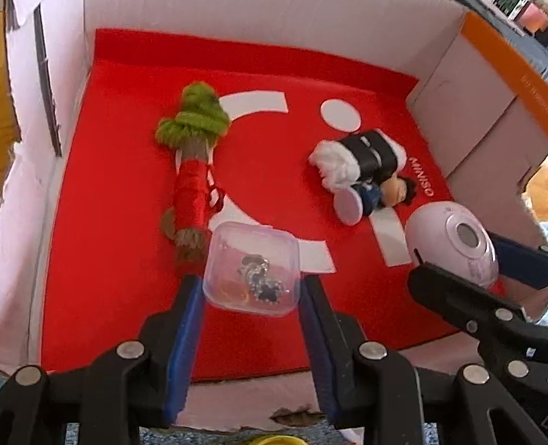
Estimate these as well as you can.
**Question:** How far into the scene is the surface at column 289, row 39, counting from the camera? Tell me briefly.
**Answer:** 23.2cm or so.

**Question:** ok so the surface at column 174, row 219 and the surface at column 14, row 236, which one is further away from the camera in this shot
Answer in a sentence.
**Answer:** It's the surface at column 174, row 219.

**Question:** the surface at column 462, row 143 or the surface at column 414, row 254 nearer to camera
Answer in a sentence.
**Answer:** The closer one is the surface at column 414, row 254.

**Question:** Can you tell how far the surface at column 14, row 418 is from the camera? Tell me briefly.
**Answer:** Close to 5.0cm.

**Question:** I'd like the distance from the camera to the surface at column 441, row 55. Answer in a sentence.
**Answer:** It's roughly 24.9cm from the lens.

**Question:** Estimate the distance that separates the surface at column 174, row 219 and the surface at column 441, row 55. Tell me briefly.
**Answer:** Straight line: 25.1cm.

